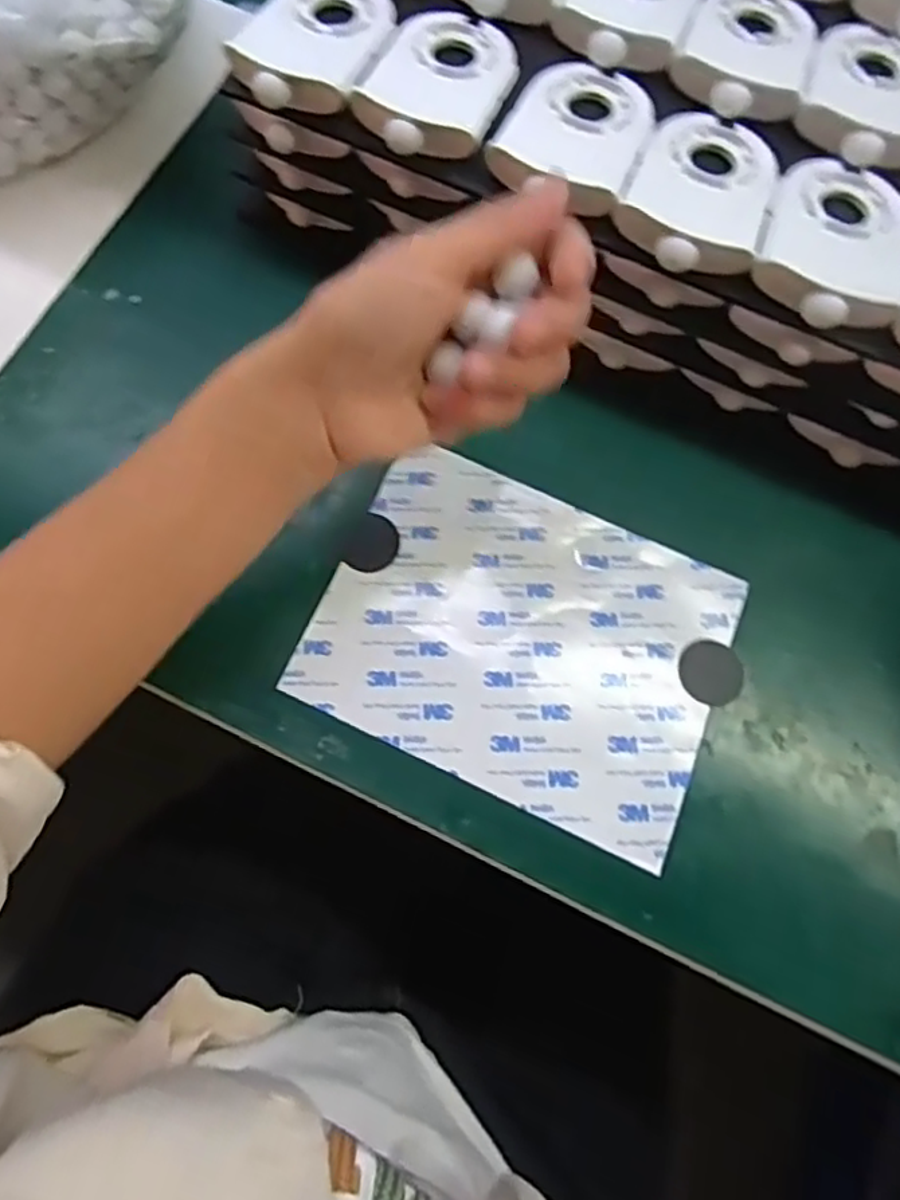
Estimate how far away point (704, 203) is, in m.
0.33
